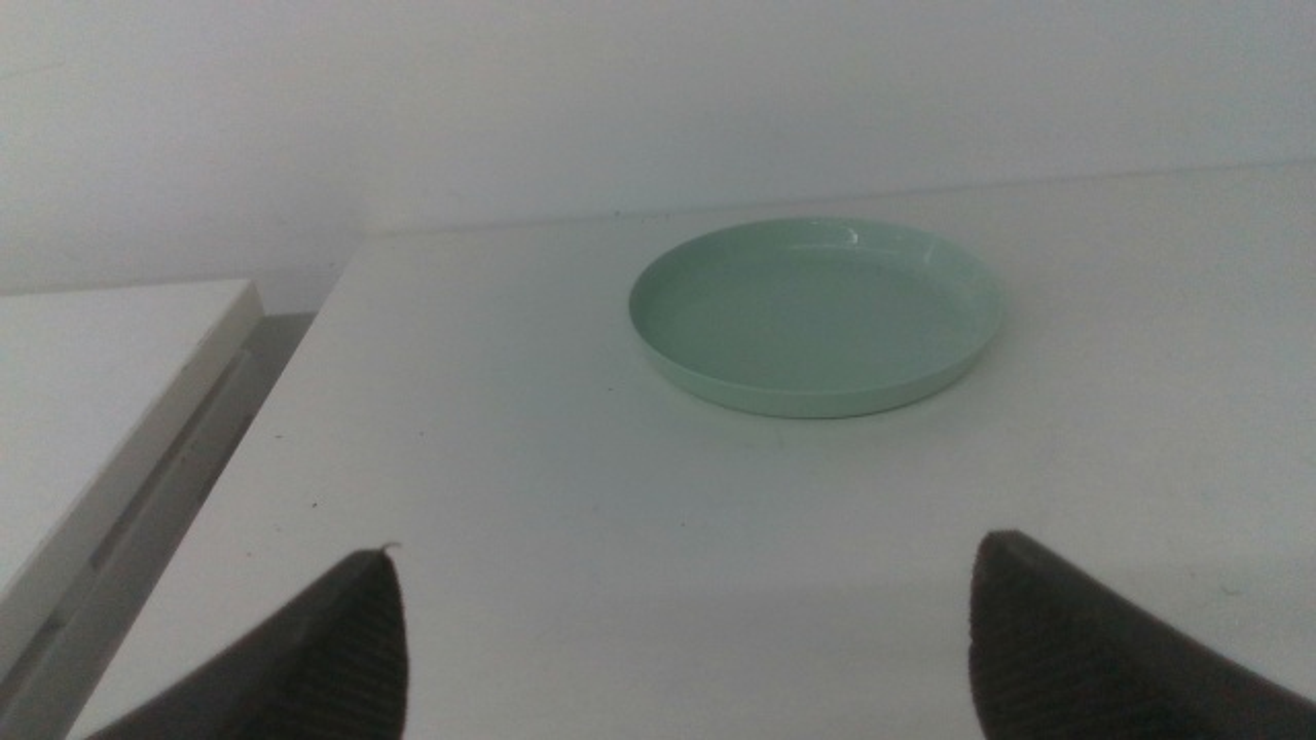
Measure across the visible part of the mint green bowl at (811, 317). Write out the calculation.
True size ≈ 18.0 cm
Opposite edges: (632, 317), (1000, 317)
Size in the image = 1000 - 632 = 368 px
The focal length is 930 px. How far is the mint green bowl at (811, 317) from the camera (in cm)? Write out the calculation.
Distance from the camera = focal length · true size / size in the image = 930 · 18.0 / 368 = 45.5 cm
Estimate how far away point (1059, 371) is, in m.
0.421
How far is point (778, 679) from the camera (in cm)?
29.2
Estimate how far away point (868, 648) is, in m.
0.299
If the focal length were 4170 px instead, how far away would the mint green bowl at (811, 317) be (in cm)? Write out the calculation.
Distance from the camera = focal length · true size / size in the image = 4170 · 18.0 / 368 = 204.0 cm
